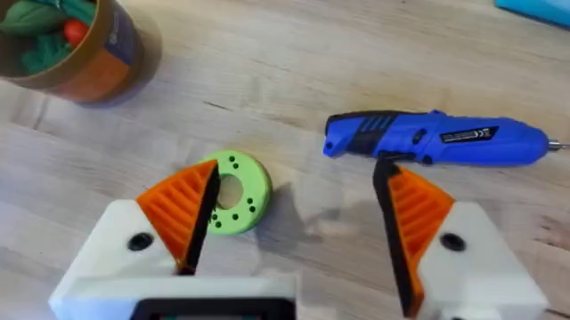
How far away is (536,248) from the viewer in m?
0.308

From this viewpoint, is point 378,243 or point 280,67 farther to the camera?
point 280,67

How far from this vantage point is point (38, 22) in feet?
1.115

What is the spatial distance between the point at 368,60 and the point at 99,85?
29.5 centimetres

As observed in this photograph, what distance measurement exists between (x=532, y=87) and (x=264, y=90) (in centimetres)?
28.1

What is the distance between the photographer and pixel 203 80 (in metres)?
0.384

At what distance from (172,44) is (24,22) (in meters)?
0.144

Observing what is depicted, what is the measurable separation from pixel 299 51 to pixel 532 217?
0.293 meters

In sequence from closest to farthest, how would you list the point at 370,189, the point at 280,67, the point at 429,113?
the point at 429,113 → the point at 370,189 → the point at 280,67

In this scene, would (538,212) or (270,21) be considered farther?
(270,21)

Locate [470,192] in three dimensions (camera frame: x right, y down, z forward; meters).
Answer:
(0.181, 0.037, 0.324)

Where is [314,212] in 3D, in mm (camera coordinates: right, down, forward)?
(27, 60, 339)

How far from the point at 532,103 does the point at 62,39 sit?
19.57 inches

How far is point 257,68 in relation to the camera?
378mm

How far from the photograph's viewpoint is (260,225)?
0.343m

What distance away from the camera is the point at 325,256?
0.329 m

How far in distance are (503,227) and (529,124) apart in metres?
0.109

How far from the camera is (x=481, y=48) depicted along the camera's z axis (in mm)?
351

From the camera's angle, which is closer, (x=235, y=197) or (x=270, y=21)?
(x=235, y=197)

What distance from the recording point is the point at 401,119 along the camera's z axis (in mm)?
307

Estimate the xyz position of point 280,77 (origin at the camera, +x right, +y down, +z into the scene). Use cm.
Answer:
(-0.9, -8.9, 37.3)

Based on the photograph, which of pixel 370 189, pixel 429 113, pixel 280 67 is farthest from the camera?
pixel 280 67

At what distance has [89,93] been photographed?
0.354 m
